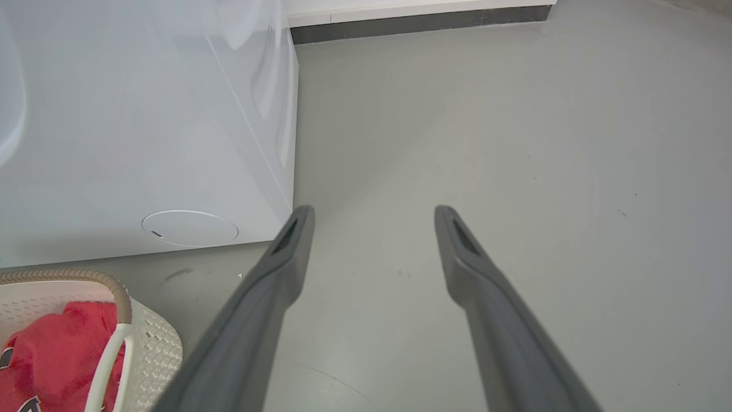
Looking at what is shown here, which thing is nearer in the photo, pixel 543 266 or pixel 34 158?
pixel 34 158

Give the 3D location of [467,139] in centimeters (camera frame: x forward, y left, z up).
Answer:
(58.6, -19.9, 13.3)

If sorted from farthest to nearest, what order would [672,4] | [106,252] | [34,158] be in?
[672,4], [106,252], [34,158]

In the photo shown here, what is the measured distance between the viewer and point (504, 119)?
2.000ft

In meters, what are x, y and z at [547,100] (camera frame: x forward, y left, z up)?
(0.631, -0.391, 0.228)

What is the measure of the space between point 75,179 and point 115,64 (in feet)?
0.54

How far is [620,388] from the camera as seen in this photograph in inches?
14.09

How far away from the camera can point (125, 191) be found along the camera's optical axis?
0.32 meters

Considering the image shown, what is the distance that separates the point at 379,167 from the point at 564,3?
2.701 ft

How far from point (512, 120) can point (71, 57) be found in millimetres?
654

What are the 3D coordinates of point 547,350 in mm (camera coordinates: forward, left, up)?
(62, -38, -30)

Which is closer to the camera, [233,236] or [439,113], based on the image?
[233,236]

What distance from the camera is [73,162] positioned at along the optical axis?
0.27 metres

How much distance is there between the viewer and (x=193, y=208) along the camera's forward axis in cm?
35.9

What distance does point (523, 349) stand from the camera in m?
0.06

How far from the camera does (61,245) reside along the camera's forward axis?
0.40 metres

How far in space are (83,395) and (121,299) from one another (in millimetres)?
136

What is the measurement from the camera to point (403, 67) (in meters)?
0.72

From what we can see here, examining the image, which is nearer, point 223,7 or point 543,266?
point 223,7

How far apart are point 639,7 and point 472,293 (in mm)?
1233

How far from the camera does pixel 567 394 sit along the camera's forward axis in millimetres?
55

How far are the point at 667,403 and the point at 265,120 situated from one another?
0.62 m

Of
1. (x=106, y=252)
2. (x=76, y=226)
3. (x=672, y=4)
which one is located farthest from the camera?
(x=672, y=4)
